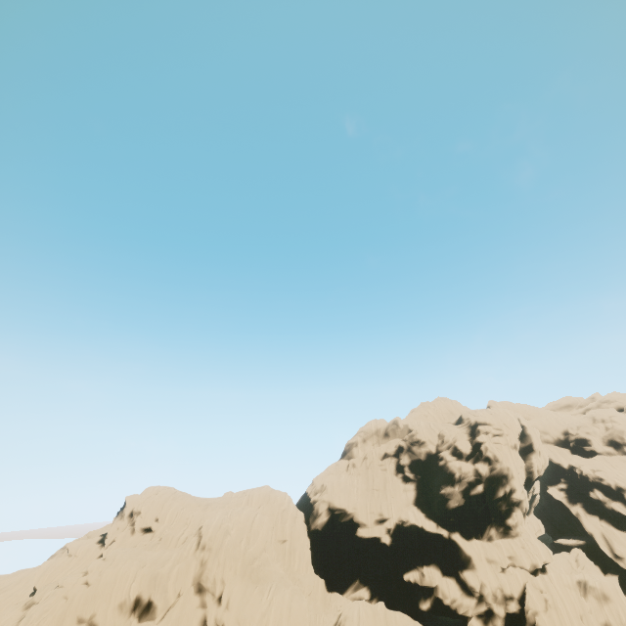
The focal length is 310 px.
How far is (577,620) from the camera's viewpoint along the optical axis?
36.2 m

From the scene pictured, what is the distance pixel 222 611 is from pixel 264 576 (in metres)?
6.44

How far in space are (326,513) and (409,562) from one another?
1416 cm

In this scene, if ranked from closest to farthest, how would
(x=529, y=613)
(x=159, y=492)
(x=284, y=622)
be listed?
1. (x=284, y=622)
2. (x=529, y=613)
3. (x=159, y=492)

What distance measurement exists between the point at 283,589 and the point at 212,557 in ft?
30.3

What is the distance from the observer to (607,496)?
5228 centimetres

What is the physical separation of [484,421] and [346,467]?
27353 millimetres

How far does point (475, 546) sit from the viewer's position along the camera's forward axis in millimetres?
43875

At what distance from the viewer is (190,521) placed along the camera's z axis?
45.5 metres

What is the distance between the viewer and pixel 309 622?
37.9 m

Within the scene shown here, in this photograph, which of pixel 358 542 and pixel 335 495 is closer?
pixel 358 542

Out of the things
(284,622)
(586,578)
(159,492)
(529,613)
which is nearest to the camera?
(284,622)

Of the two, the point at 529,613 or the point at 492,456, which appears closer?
the point at 529,613

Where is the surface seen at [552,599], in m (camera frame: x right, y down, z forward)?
(27.91, 33.39, 36.53)

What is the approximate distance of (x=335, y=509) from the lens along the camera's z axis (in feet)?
174

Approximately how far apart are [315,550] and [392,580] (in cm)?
1275

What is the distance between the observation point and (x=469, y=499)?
4691 cm

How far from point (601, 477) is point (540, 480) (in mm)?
10220

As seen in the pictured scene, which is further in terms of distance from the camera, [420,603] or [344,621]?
[420,603]

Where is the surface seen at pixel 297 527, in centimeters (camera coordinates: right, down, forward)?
(-247, 3503, 5106)

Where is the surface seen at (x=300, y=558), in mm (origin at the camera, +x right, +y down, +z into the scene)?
(-1859, 37406, 47594)

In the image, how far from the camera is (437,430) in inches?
2356

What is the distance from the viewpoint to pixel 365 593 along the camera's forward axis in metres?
45.8
